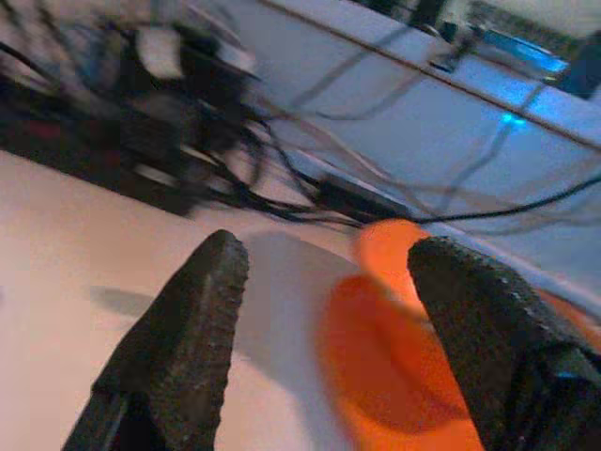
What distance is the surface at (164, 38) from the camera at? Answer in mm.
That's 444 mm.
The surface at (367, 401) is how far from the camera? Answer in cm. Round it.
Around 20 cm.
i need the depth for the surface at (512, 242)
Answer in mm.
About 520 mm.
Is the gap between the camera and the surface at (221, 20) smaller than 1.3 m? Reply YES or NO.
YES.
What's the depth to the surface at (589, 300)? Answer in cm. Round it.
I'd estimate 51 cm.
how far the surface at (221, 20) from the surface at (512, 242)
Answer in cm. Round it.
My estimate is 54 cm.
